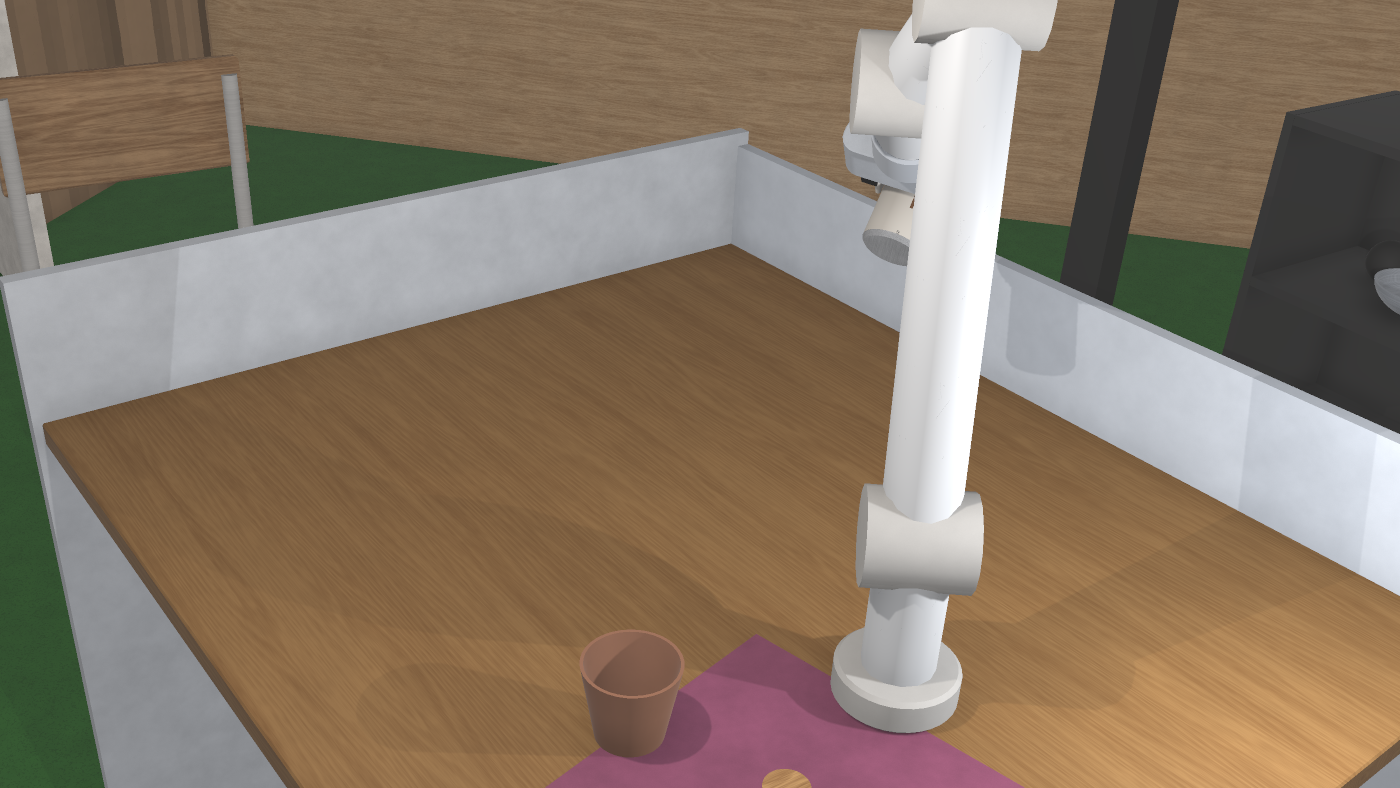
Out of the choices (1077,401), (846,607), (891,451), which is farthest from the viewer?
(1077,401)

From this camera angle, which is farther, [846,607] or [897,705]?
[846,607]

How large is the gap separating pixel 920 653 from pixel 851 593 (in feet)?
0.64

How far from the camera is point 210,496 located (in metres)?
1.48

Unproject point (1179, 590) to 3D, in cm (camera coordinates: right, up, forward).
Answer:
(49.5, -20.3, 142.5)

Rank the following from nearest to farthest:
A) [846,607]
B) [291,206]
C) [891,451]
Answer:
[891,451] → [846,607] → [291,206]

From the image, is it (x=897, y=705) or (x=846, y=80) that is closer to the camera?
(x=897, y=705)

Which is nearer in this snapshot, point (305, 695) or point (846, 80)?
point (305, 695)

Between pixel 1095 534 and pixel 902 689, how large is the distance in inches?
15.87

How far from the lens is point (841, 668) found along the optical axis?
1.23 metres

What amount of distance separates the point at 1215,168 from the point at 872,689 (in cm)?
337.3

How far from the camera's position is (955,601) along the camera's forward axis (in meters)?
1.39

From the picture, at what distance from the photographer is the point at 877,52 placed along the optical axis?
1149mm

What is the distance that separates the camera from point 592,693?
44.85 inches

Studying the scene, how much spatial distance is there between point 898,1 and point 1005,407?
2.64m

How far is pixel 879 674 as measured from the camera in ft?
4.00

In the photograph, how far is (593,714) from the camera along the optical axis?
3.801ft

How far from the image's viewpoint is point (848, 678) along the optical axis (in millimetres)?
1221

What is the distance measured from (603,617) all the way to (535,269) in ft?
2.43

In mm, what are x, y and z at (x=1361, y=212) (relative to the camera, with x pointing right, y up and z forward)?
(1037, 284, 2163)

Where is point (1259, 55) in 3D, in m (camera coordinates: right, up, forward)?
(1.607, 0.972, 3.963)

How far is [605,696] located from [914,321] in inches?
15.53

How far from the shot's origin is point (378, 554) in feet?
4.61
